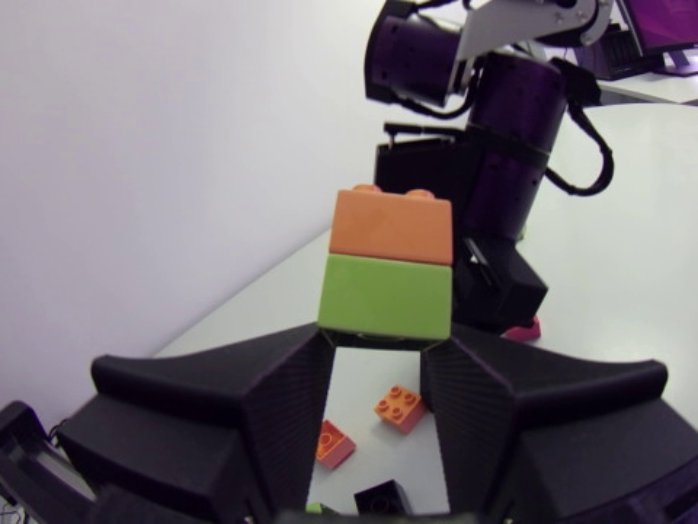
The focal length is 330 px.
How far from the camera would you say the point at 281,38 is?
1.967ft

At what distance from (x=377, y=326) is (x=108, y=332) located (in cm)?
72.3

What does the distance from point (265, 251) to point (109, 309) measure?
0.376 meters

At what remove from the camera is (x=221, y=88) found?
1.884ft

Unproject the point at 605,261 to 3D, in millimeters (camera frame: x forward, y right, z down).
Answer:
(275, 272, 5)

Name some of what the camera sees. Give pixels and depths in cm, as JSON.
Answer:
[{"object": "orange brick", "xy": [393, 226], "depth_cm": 8.8}, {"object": "lime brick", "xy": [386, 296], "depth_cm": 8.3}]

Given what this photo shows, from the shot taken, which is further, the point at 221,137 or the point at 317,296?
the point at 221,137

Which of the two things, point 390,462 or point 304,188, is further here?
point 304,188

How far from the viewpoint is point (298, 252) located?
700 mm

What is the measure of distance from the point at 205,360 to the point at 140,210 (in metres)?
0.641

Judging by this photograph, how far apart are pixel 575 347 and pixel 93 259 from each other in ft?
2.517

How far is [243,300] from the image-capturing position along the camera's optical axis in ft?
2.042

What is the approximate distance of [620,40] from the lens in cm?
71.0

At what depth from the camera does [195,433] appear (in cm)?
4.0

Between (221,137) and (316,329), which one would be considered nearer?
(316,329)

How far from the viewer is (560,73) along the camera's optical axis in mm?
148

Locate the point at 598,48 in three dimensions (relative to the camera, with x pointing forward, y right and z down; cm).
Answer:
(79.0, 94.4, -80.5)

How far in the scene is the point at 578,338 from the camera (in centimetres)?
22.9
